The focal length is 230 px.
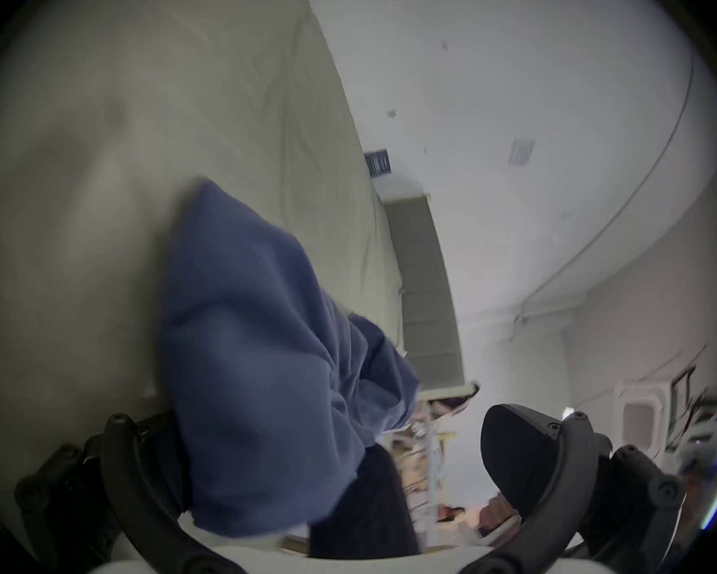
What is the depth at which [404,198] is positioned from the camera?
1307 millimetres

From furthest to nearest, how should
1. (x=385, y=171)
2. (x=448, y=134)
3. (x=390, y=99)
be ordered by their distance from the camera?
1. (x=385, y=171)
2. (x=448, y=134)
3. (x=390, y=99)

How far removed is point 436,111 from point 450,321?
3.514 ft

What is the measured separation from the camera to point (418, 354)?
41.21 inches

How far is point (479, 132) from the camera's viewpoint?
1046mm

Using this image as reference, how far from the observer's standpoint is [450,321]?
1.06 metres

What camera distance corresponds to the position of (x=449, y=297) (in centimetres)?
110.1

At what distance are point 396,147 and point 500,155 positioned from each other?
0.73 metres

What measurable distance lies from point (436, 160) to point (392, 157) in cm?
28.7

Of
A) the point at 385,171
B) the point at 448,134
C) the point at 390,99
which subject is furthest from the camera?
the point at 385,171

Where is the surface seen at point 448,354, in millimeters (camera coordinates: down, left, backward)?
(313, -425, -1015)

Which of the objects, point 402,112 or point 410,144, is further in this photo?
point 410,144

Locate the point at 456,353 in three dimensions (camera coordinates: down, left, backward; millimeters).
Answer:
(310, -462, -1007)

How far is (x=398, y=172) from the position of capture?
135.9 cm

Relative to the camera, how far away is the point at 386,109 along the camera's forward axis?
92.7cm

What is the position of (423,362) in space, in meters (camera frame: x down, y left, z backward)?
(0.353, -0.307, -1.030)

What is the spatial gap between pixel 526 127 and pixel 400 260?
117.7cm

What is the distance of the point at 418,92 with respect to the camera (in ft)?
2.73

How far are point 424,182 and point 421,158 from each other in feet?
0.74

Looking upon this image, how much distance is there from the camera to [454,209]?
176.2cm

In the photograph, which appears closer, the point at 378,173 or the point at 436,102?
the point at 436,102

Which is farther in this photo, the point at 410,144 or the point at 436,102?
the point at 410,144

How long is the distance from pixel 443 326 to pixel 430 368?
21.0cm
